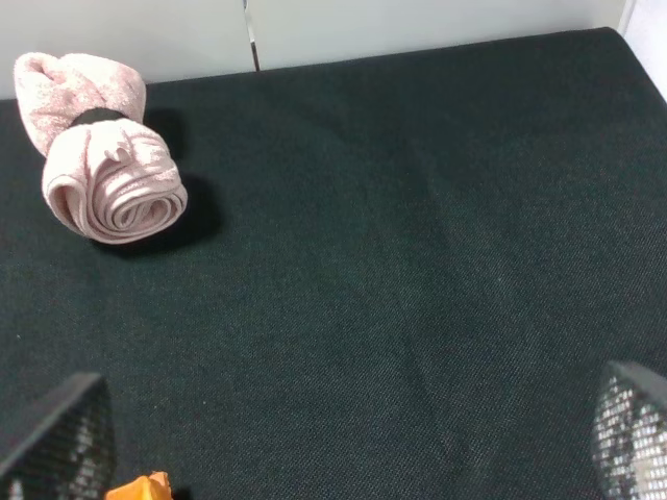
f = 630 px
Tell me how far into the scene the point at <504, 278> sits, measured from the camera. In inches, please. 18.4 inches, roughly.
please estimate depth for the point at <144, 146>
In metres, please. Maybe 0.479 metres.
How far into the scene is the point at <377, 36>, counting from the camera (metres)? About 0.654 metres.
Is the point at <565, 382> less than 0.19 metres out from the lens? nope
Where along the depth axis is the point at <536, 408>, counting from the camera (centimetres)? It's roughly 40.1 centimetres from the lens.
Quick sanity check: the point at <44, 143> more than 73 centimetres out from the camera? nope
